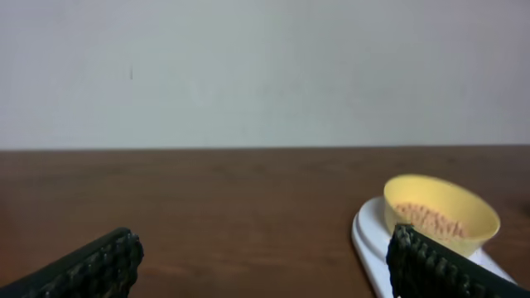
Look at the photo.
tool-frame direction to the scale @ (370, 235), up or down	Down
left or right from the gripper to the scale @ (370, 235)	Right
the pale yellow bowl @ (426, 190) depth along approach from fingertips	23.0 centimetres
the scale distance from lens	32.5 centimetres
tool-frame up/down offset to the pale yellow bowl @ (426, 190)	13.8 centimetres down
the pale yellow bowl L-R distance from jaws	21.5 centimetres right
